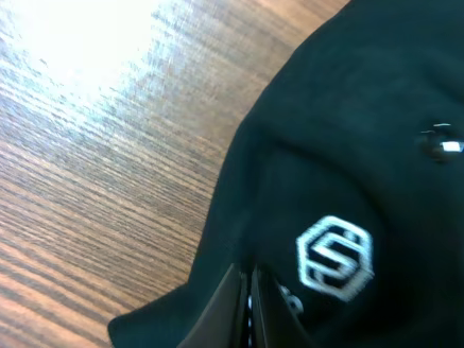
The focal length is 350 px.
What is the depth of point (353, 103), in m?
0.130
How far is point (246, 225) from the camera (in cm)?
12.7
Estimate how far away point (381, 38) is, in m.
0.133
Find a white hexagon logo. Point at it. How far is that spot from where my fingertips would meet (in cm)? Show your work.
Where the fingertips would meet: pixel (249, 279), depth ≈ 9.5 cm
White hexagon logo: pixel (334, 255), depth ≈ 12.4 cm
Forward = object depth - fingertip depth = 12.4 - 9.5 = 2.9 cm
Right of the fingertips ≈ 3.0 cm
Down from the fingertips ≈ 0.1 cm
Total distance = sqrt(forward^2 + right^2 + down^2) = sqrt(2.9^2 + 3.0^2 + 0.1^2) = 4.2 cm
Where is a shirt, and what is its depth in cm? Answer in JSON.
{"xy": [423, 83], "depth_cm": 13.3}
